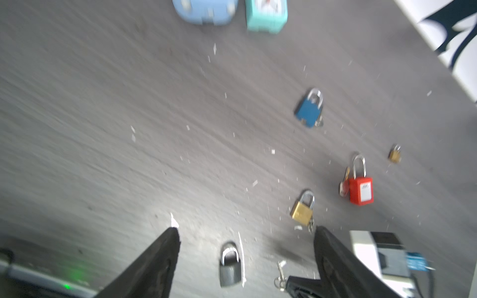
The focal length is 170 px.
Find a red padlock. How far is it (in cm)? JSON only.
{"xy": [361, 198], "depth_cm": 31.3}
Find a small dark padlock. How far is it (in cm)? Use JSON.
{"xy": [231, 264], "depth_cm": 25.1}
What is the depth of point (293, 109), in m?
0.296
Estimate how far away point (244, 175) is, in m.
0.266
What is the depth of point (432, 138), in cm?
42.2
